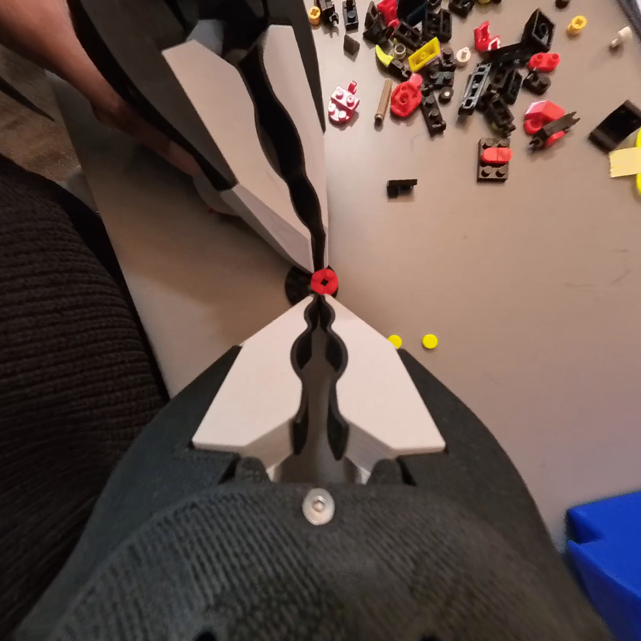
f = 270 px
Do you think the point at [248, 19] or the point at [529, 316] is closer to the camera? The point at [248, 19] is nearer the lens.
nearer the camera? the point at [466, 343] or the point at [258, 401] The point at [258, 401].
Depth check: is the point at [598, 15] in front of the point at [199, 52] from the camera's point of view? No.
